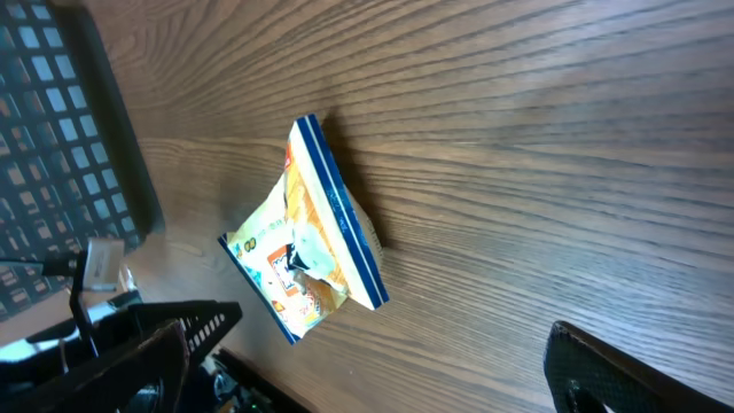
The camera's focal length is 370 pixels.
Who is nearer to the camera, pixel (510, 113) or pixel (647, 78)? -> pixel (647, 78)
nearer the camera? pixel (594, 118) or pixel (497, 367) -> pixel (594, 118)
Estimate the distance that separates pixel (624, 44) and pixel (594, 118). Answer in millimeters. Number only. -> 31
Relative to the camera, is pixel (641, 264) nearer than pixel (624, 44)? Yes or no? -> No.
